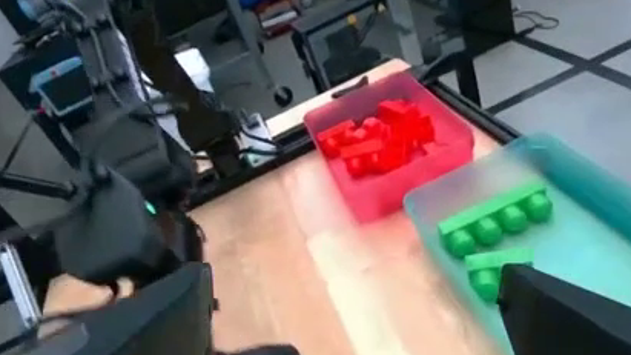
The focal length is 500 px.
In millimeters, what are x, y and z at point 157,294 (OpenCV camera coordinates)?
(-28, 20, 85)

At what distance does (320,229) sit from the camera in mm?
682

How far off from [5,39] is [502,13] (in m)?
4.544

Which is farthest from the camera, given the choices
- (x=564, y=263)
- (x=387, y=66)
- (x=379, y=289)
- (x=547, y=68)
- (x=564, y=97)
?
(x=547, y=68)

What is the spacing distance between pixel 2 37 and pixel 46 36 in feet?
9.386

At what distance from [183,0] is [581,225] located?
3.572 metres

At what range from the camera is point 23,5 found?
245.6cm

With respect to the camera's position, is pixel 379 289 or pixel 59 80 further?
pixel 59 80

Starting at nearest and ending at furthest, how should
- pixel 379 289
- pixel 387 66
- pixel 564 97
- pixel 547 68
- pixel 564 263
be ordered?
1. pixel 564 263
2. pixel 379 289
3. pixel 387 66
4. pixel 564 97
5. pixel 547 68

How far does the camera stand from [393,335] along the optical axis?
507 mm

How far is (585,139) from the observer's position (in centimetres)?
185.0

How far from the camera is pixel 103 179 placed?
322 millimetres

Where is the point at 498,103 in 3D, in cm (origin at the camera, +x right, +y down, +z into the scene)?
(82.1, -33.0, 223.6)

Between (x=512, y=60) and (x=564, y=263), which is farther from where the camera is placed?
(x=512, y=60)

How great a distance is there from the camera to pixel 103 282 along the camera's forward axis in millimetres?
306

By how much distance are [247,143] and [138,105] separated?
0.462m

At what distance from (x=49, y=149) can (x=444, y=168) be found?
3.618m

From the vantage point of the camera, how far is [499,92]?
2.298 m

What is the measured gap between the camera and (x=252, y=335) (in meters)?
0.575

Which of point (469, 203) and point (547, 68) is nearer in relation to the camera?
point (469, 203)

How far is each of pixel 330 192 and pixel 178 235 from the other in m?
0.402

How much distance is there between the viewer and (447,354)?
470 mm

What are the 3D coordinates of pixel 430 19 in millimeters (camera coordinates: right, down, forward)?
(612, -839, 2659)
